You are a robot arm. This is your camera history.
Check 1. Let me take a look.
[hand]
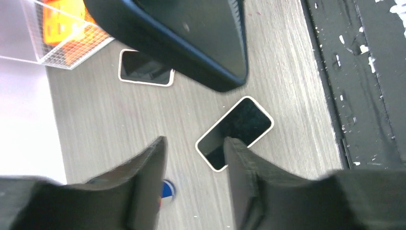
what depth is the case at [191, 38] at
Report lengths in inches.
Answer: 2.7 in.
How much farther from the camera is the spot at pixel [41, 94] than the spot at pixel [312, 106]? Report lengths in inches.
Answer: 10.9 in.
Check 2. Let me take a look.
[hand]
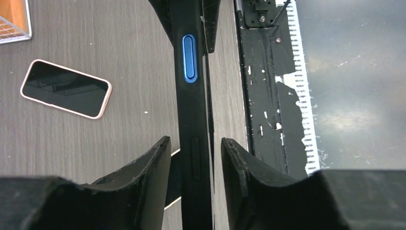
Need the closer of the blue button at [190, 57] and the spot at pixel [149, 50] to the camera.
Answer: The blue button at [190, 57].
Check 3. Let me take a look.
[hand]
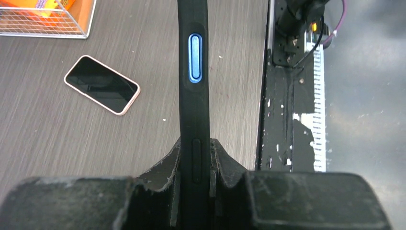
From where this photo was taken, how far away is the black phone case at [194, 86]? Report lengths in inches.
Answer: 3.2 in.
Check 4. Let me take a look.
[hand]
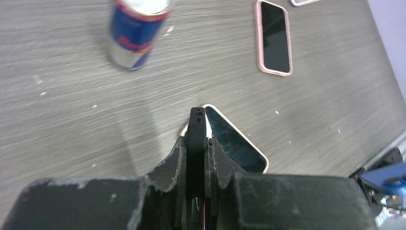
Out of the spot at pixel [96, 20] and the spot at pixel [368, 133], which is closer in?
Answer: The spot at pixel [96, 20].
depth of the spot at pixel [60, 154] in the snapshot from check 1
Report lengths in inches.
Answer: 24.5 in.
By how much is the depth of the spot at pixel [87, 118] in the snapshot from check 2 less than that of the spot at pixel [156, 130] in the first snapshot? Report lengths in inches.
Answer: 3.5 in.
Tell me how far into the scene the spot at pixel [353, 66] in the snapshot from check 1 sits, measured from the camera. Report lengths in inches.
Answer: 12.6 in.
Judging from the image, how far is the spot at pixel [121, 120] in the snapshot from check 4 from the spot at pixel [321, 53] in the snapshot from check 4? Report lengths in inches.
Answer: 18.4 in.
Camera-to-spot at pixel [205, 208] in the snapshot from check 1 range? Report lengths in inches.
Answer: 16.9 in.
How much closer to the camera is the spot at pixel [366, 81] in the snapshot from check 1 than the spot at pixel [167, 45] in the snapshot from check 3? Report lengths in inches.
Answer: 6.0 in.
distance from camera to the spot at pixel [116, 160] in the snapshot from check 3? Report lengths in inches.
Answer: 15.6 in.
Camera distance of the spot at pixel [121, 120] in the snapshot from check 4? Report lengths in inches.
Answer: 10.7 in.
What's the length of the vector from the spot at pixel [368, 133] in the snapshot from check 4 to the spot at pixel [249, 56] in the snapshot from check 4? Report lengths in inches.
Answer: 15.1 in.
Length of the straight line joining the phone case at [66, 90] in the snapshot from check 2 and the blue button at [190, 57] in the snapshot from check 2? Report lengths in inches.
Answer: 15.3 in.
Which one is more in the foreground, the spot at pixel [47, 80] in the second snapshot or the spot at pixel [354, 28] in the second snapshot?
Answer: The spot at pixel [47, 80] in the second snapshot.
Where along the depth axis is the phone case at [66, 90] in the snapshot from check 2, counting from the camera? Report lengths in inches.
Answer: 15.0 in.
